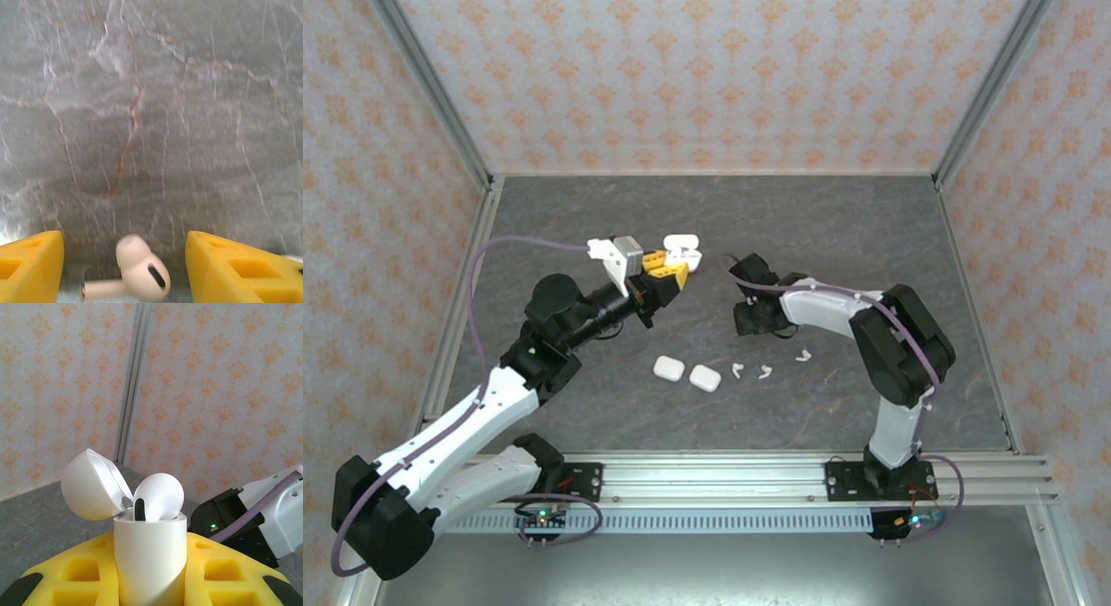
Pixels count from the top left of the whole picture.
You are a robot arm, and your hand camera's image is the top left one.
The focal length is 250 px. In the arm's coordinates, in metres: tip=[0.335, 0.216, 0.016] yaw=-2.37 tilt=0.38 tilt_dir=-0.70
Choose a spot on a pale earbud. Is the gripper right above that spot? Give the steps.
Pale earbud: pixel (137, 274)
Going straight down, the gripper lands at: (125, 242)
Error right in the image ≈ 0.004 m
Error up in the image ≈ -0.007 m
Image right, in the arm's axes = (cos(yaw), sin(yaw)) = (cos(-2.37), sin(-2.37)) = (-0.717, -0.697)
Image up, in the arm's axes = (-sin(yaw), cos(yaw)) = (0.697, -0.717)
Move = error right × image right + error up × image up = 0.004 × (-0.717, -0.697) + (-0.007) × (0.697, -0.717) = (-0.008, 0.002) m
Target = tip + move = (0.335, 0.216) + (-0.008, 0.002) = (0.327, 0.218) m
Length of the move = √((-0.008)² + 0.002²) = 0.008 m
Lined up (within 0.02 m)? 0.008 < 0.02, so yes
